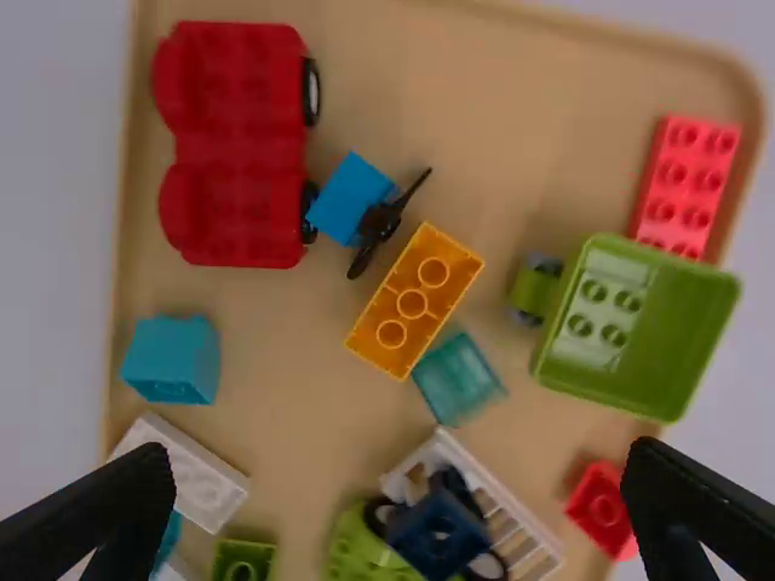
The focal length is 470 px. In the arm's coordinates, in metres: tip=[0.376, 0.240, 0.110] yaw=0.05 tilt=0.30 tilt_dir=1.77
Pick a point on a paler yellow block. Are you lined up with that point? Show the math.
Paler yellow block: pixel (434, 271)
Where the gripper would land: (411, 331)
Offset right in the image ≈ 0.009 m
Offset up in the image ≈ 0.026 m
Image right, in the arm's axes = (cos(yaw), sin(yaw)) = (cos(0.05), sin(0.05)) = (0.999, 0.050)
Image up, in the arm's axes = (-sin(yaw), cos(yaw)) = (-0.050, 0.999)
Move = offset right × image right + offset up × image up = 0.009 × (0.999, 0.050) + 0.026 × (-0.050, 0.999) = (0.008, 0.026) m
Goal = tip + move = (0.376, 0.240) + (0.008, 0.026) = (0.384, 0.266) m
Length of the move = √(0.008² + 0.026²) = 0.027 m
Lined up (within 0.02 m)? 0.027 ≥ 0.02, so no
